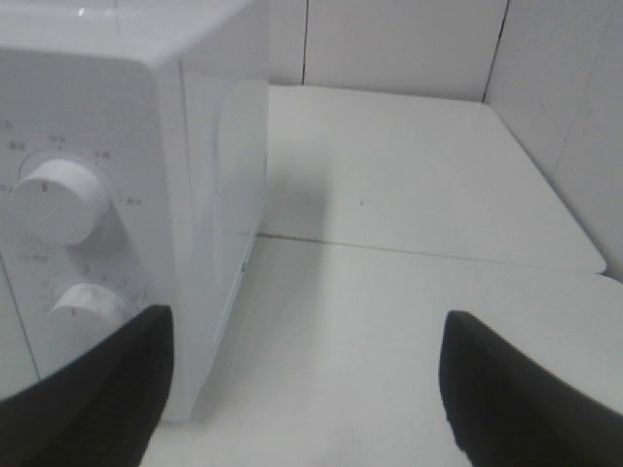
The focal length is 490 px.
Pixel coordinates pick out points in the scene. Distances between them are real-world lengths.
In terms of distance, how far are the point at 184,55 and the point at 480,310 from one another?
0.345 meters

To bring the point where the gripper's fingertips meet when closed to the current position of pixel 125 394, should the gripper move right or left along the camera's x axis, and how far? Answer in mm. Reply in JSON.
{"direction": "left", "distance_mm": 33}

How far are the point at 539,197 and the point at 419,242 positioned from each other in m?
0.224

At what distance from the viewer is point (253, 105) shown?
413 mm

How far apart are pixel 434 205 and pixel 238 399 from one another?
36.0 cm

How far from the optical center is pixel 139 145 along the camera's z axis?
0.693 feet

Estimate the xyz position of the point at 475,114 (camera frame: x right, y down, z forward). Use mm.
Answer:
(307, -191, 919)

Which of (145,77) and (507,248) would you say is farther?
(507,248)

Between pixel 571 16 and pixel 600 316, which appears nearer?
pixel 600 316

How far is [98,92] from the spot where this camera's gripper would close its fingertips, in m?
0.144

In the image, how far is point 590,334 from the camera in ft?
1.421

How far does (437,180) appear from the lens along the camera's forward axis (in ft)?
2.179

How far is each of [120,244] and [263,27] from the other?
0.837 feet

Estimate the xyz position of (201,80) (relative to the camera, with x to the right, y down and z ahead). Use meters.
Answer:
(-0.057, -0.070, 0.253)

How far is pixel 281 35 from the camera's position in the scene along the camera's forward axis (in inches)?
35.04

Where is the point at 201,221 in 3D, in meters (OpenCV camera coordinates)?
(-0.065, 0.003, 0.286)

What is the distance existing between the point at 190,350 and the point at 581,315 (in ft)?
1.181

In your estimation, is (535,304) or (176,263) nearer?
(176,263)

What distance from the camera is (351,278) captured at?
1.533 ft

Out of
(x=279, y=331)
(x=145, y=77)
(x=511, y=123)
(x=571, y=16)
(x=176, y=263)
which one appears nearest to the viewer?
(x=145, y=77)

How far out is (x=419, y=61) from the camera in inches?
35.76

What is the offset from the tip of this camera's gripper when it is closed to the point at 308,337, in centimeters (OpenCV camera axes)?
(-0.3, 6.7, 27.5)

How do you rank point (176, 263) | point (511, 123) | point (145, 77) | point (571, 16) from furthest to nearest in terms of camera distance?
point (511, 123) → point (571, 16) → point (176, 263) → point (145, 77)

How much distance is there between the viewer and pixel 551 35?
27.67 inches

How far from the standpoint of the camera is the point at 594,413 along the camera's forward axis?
80 mm

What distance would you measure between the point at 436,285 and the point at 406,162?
0.276 m

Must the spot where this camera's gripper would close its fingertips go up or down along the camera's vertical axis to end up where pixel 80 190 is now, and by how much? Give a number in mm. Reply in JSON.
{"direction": "up", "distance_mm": 42}
